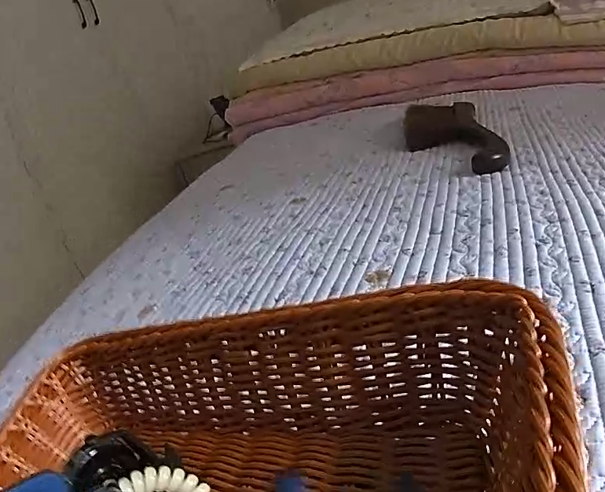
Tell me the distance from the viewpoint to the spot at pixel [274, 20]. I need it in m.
1.695 m

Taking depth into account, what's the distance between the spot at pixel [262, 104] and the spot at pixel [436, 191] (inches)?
27.4 in

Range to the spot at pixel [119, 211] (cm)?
151.5 cm

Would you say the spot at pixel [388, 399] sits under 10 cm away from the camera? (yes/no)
no

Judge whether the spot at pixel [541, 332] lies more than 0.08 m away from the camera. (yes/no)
yes

